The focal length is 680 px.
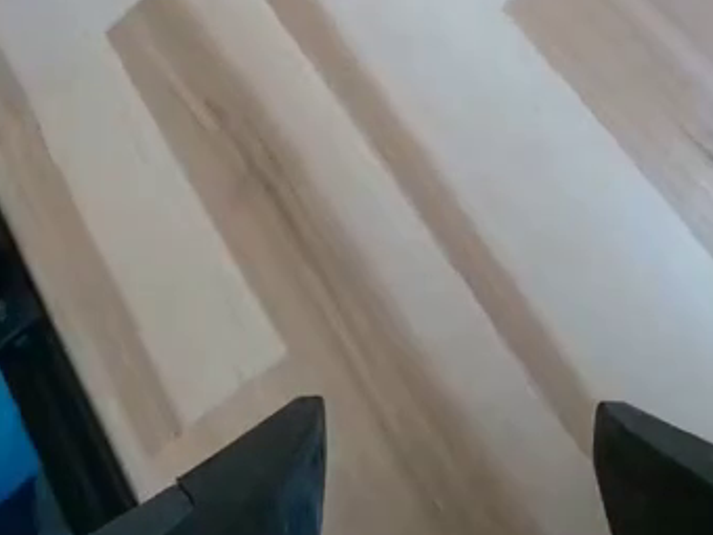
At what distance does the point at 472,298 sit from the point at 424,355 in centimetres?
1.6

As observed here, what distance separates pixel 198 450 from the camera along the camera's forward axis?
0.545 ft

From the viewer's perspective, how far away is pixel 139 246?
0.184m

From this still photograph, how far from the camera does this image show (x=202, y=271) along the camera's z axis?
6.90 inches

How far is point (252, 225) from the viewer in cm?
17.2

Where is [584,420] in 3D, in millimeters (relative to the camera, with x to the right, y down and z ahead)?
(47, 31, 134)

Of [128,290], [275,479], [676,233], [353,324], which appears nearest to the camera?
[275,479]

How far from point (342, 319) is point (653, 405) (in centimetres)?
7.0

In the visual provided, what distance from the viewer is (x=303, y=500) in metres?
0.089

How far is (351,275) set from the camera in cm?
16.0

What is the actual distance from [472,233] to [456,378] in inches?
1.27

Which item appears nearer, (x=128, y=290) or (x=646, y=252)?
(x=646, y=252)

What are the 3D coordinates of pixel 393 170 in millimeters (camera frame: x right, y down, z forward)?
(9, -22, 161)

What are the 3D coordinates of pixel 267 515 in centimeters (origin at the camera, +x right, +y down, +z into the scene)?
(-1.0, 2.8, 7.5)

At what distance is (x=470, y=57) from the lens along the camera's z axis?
15.9cm

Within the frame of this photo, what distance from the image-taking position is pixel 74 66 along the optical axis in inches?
8.05

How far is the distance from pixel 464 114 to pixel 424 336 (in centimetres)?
5.2

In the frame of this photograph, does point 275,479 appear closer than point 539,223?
Yes

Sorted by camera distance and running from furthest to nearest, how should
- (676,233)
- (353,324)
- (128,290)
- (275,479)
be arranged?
(128,290) > (353,324) > (676,233) > (275,479)

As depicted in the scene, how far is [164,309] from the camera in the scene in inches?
6.98

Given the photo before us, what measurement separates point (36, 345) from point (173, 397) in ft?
0.149

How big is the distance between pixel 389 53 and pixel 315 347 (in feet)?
0.239

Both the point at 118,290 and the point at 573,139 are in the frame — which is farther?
the point at 118,290
